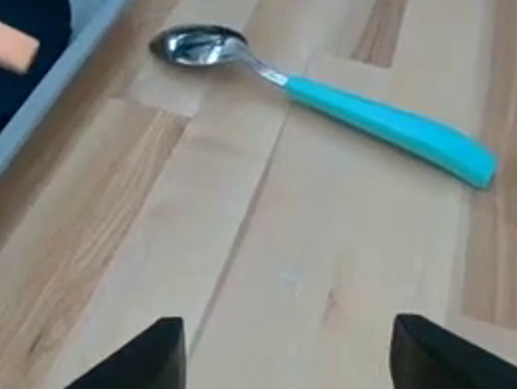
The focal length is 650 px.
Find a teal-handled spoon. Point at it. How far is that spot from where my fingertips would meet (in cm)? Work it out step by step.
Where the fingertips would meet: pixel (297, 349), depth ≈ 11.0 cm
Teal-handled spoon: pixel (203, 45), depth ≈ 35.3 cm
Ahead = object depth − fingertip depth = 35.3 − 11.0 = 24.3 cm
Right of the fingertips ≈ -2.8 cm
Down from the fingertips ≈ -12.2 cm
Total distance = √(ahead² + right² + down²) = √(24.3² + (-2.8)² + (-12.2)²) = 27.3 cm
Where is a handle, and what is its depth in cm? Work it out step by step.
Pixel: (413, 133)
Edges: (296, 76), (494, 172)
Apparent size = √((494 − 296)² + (172 − 76)²) = 220 px
Actual size ≈ 10.8 cm
Depth = focal length × actual size ÷ apparent size = 650 × 10.8 ÷ 220 = 31.9 cm
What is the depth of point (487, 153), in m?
0.303
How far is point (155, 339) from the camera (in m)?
0.095
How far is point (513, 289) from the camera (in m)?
0.267
